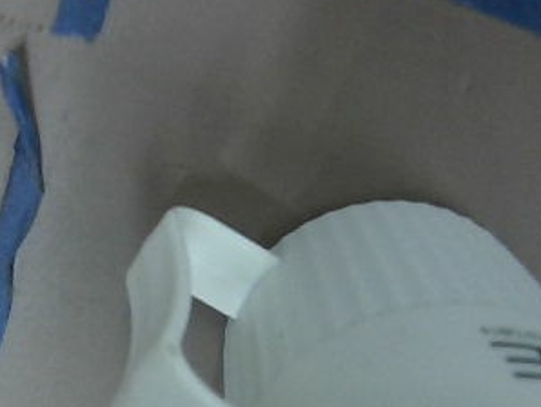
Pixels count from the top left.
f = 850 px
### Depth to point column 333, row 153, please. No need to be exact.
8 in

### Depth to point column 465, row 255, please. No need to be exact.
7 in

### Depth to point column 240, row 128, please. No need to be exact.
8 in

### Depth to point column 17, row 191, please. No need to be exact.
8 in

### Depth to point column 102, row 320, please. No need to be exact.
9 in

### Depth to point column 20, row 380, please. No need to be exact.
9 in

